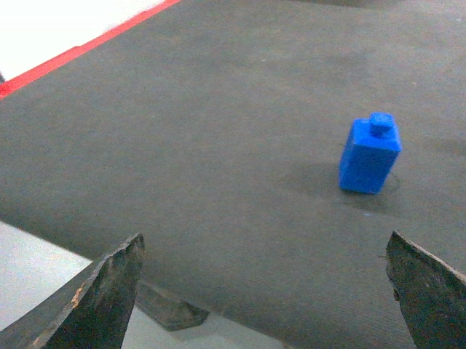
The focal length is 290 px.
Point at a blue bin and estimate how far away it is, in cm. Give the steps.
Position in the image: (373, 148)
Opposite edges: (358, 191), (384, 114)
Size in pixels = sqrt((384 - 358)**2 + (191 - 114)**2) = 81 px
Physical size ~ 9.1 cm
Distance = focal length * physical size / size in pixels = 290 * 9.1 / 81 = 32.6 cm
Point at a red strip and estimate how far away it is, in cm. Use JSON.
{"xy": [26, 78], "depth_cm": 55.6}
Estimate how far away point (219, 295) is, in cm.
27.0
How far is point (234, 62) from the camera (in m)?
0.60
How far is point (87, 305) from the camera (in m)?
0.07
